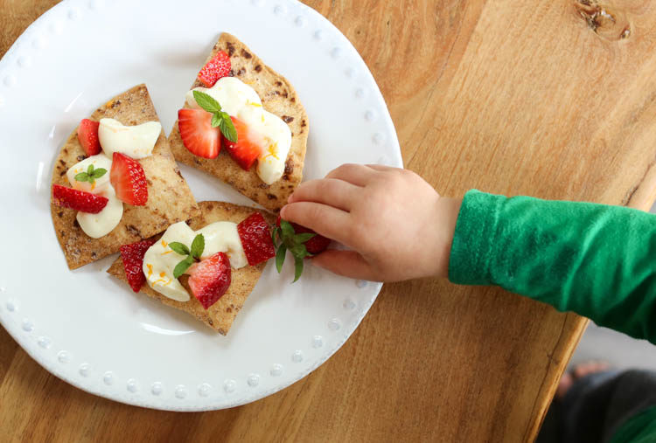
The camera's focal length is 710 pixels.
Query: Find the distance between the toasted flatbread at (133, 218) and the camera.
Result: 42.5 centimetres
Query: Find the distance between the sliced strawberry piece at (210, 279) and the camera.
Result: 40.8 centimetres
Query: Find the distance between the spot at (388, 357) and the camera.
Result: 43.3 centimetres
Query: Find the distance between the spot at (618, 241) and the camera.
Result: 36.6 centimetres
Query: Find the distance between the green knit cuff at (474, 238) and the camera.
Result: 37.4 centimetres
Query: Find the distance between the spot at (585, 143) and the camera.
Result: 42.9 centimetres
